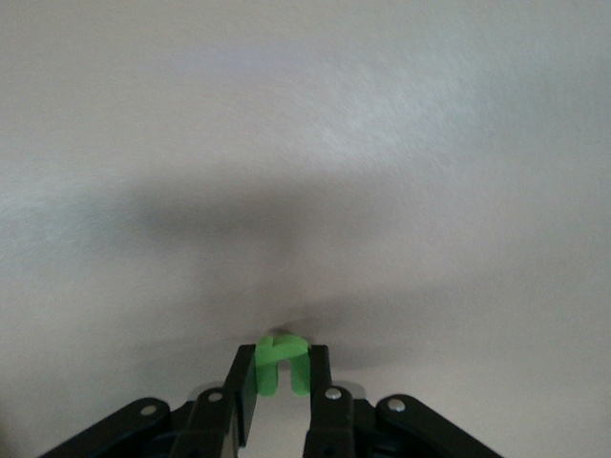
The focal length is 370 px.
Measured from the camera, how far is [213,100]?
149 millimetres

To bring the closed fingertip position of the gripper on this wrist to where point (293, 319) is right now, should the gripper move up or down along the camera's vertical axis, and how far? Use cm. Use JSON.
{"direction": "up", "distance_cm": 2.0}

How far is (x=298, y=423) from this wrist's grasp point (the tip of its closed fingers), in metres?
0.03

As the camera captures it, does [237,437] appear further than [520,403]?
No

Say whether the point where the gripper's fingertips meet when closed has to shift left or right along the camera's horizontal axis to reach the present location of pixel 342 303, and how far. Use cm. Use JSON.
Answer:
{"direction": "right", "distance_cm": 2.6}

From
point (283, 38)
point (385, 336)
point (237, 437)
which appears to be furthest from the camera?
point (385, 336)

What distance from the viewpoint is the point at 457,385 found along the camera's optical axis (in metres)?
0.17

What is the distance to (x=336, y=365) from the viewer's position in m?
0.17

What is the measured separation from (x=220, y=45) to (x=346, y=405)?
139 mm

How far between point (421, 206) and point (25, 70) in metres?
0.17

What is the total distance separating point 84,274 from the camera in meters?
0.16

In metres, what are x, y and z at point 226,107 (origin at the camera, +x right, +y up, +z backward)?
(-0.033, 0.050, -0.149)

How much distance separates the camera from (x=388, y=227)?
15.7cm

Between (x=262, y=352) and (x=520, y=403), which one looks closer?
(x=262, y=352)

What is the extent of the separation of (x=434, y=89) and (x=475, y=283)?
85mm

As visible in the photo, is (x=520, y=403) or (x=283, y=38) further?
(x=520, y=403)

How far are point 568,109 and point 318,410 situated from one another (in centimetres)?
15.1

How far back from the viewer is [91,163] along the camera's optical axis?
0.502 feet

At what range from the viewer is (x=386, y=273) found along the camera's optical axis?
161 mm

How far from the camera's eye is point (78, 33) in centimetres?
14.5

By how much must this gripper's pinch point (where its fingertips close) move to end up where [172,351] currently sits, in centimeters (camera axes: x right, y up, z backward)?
(-5.0, 0.5, -0.3)

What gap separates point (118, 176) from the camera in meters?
0.15

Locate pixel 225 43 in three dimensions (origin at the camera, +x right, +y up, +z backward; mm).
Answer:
(-32, 74, -145)

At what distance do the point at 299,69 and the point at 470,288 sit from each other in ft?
0.39

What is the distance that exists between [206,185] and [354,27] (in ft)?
0.28

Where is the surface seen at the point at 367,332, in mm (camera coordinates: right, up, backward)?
(27, -46, -165)

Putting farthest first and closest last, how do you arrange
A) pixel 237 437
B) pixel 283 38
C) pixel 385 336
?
pixel 385 336
pixel 283 38
pixel 237 437
